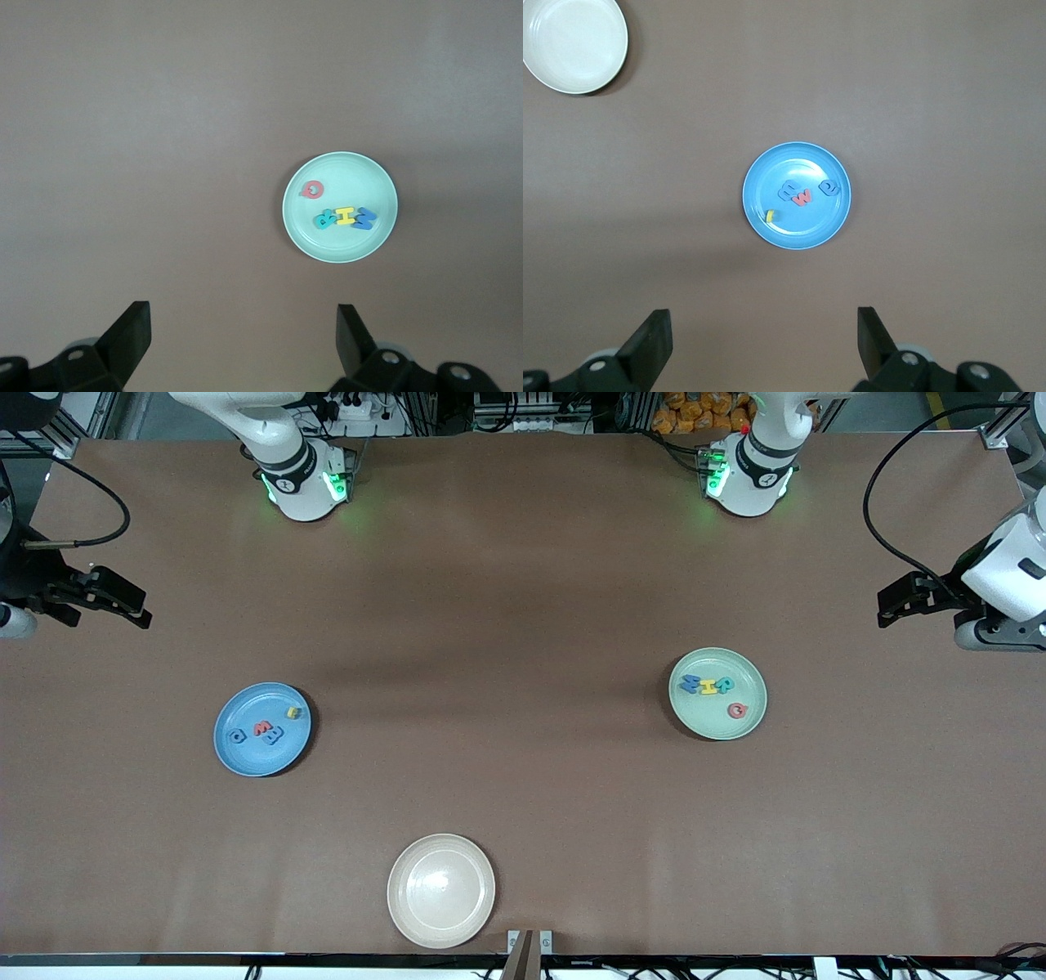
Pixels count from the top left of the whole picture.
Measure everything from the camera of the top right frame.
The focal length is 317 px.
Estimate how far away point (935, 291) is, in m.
0.613
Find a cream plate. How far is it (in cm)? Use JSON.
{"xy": [574, 41], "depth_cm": 57.7}
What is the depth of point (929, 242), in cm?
60.5
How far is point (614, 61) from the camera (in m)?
0.576
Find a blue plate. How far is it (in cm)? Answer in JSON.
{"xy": [797, 232], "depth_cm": 60.2}
